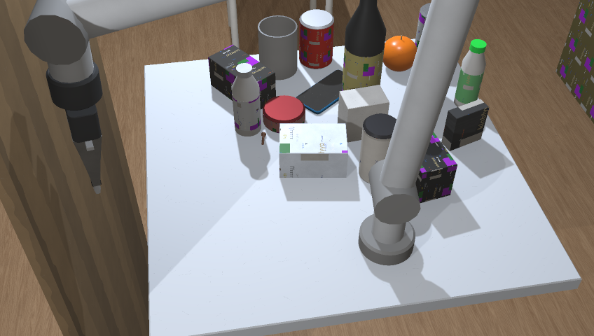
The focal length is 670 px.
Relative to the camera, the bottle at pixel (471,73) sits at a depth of 4 feet.
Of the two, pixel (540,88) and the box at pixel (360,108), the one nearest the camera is the box at pixel (360,108).
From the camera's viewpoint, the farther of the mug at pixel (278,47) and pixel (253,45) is pixel (253,45).
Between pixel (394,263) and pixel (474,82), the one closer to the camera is pixel (394,263).
